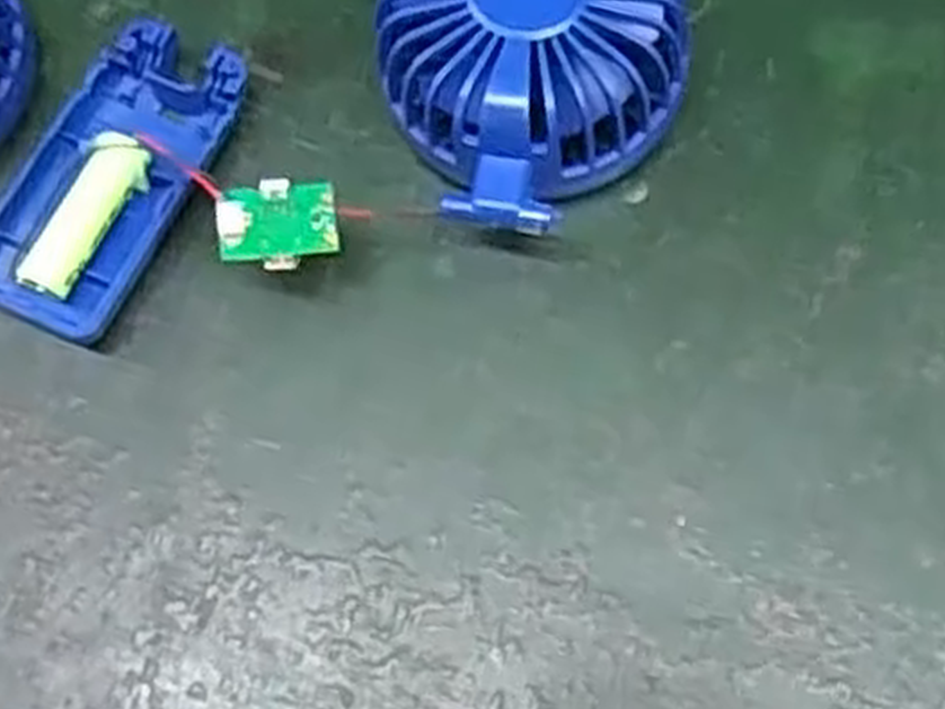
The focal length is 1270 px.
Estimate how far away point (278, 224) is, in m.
0.331
